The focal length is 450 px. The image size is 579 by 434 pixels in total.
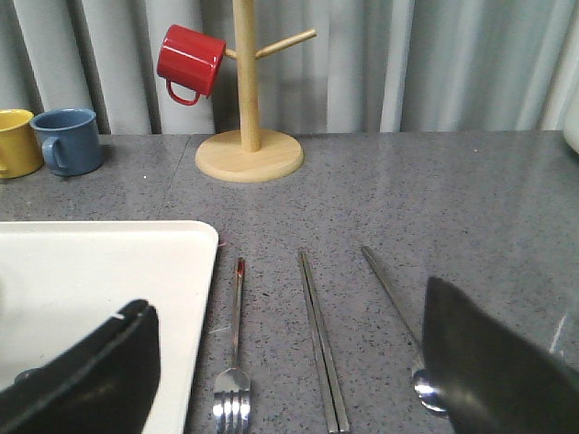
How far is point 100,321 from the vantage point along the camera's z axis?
0.372 meters

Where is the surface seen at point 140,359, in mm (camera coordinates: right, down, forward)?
(-34, 32, 103)

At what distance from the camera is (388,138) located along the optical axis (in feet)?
2.253

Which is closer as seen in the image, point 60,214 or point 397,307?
point 397,307

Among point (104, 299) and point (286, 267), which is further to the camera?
point (286, 267)

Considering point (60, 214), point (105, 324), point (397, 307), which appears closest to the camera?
point (105, 324)

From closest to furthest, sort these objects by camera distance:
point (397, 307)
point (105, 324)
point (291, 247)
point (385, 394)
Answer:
point (105, 324)
point (385, 394)
point (397, 307)
point (291, 247)

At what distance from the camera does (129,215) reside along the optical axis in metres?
0.506

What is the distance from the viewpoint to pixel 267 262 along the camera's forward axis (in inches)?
17.24

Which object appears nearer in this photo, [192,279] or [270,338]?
[270,338]

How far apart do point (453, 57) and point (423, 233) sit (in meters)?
0.318

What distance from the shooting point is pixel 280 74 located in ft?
2.204

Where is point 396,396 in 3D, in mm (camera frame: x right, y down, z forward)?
(74, 124, 319)

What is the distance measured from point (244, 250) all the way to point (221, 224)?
0.054 m

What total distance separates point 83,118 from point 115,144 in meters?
0.076

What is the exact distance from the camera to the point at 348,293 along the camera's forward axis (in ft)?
1.323

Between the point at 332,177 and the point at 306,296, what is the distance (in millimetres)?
224

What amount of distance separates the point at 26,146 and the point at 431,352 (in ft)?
1.968

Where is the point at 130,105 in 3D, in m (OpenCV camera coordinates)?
(-0.239, -0.169, 0.677)

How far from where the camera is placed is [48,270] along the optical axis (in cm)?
42.5

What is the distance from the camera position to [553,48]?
64.3 cm

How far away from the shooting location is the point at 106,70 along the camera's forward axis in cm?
65.2

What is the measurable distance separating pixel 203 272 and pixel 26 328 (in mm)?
147
